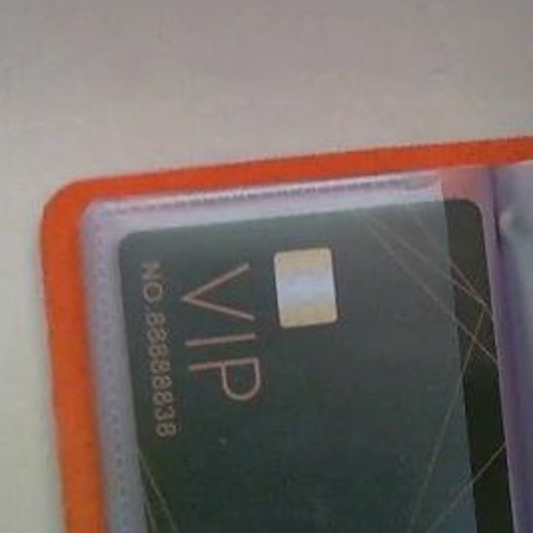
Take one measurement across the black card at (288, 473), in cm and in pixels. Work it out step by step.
Physical size: about 5.8 cm
Edges: (143, 488), (503, 453)
Size in the image = sqrt((503 - 143)^2 + (488 - 453)^2) = 362 px
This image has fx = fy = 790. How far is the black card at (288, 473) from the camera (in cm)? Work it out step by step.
Distance = focal length * physical size / size in the image = 790 * 5.8 / 362 = 12.7 cm
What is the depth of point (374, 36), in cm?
13.0
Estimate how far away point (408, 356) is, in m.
0.124
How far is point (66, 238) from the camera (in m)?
0.124
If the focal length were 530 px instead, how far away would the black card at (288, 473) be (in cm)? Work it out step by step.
Distance = focal length * physical size / size in the image = 530 * 5.8 / 362 = 8.5 cm
